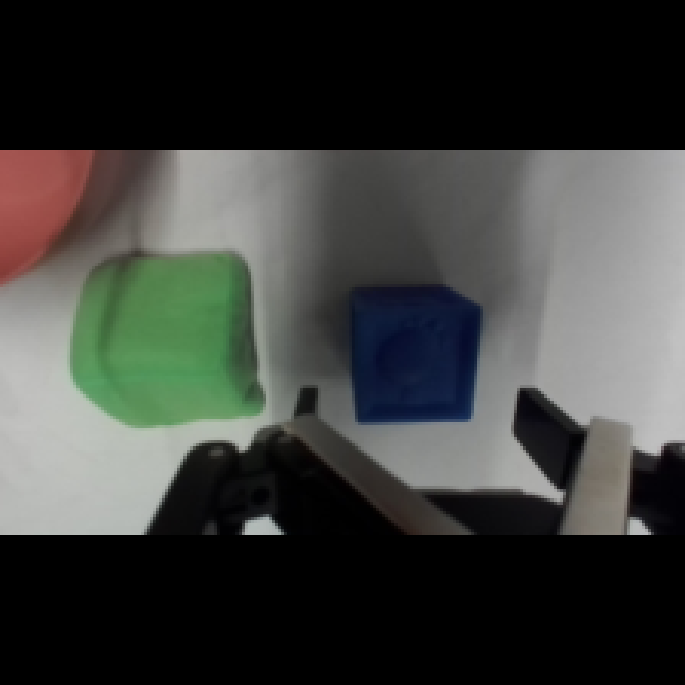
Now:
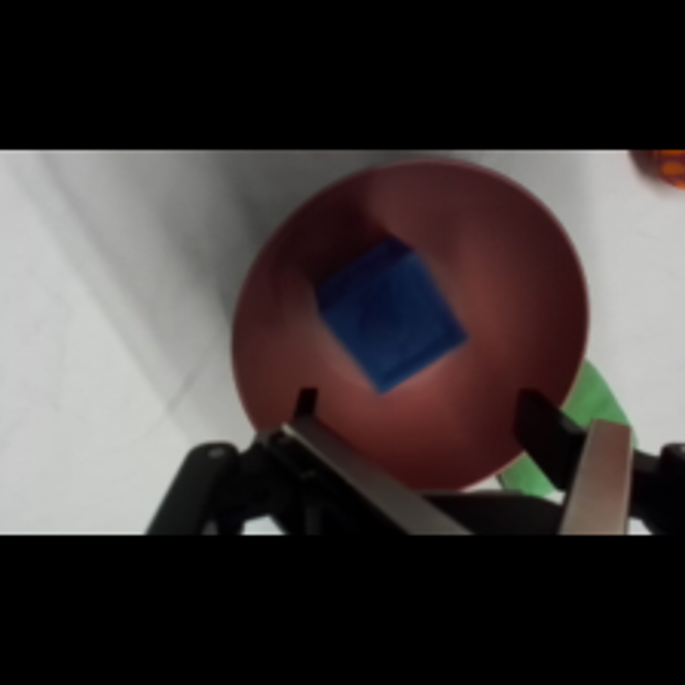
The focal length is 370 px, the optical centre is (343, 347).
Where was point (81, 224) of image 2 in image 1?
out of view
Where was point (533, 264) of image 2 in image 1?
out of view
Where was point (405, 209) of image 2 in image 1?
out of view
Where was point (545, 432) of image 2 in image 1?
on the gripper
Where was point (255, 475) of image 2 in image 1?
on the gripper
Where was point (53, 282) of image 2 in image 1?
out of view
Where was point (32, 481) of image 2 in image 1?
out of view
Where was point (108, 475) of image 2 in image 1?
out of view
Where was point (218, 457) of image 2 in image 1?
on the gripper
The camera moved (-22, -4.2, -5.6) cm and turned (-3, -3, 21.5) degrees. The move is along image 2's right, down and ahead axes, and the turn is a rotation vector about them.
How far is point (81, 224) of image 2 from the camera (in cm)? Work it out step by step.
Same point in image 1: out of view, so can't triangulate
Estimated depth ≈ 20.1 cm
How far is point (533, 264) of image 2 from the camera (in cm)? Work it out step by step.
Same point in image 1: out of view, so can't triangulate
Estimated depth ≈ 19.0 cm
